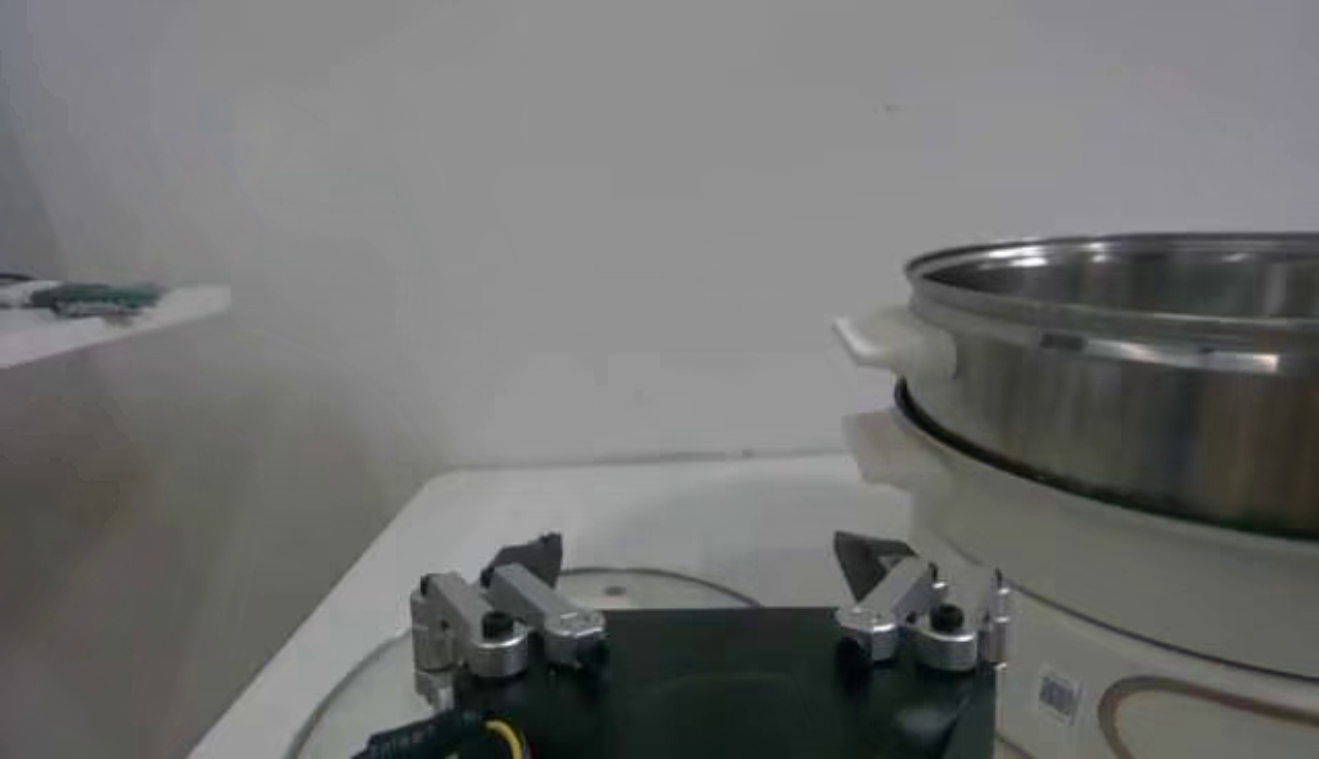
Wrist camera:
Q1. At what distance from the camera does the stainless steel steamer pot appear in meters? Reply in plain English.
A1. In camera coordinates, the stainless steel steamer pot has a depth of 0.233 meters.

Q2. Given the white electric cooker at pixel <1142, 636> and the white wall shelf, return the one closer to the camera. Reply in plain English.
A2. Of the white electric cooker at pixel <1142, 636> and the white wall shelf, nearest the camera position is the white electric cooker.

